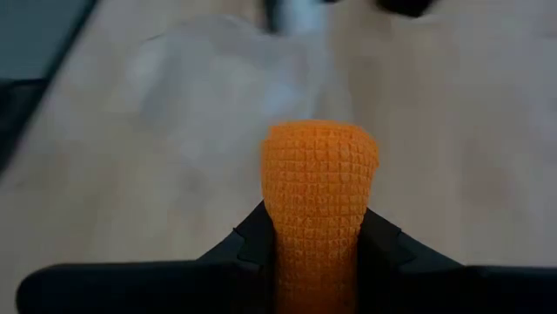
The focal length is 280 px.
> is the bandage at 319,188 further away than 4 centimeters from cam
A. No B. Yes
B
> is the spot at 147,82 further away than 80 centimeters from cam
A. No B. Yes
A
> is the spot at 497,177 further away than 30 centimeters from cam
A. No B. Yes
A
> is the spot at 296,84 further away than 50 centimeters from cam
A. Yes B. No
B
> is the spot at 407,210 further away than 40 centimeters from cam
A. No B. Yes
A
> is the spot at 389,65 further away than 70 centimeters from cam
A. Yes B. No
B
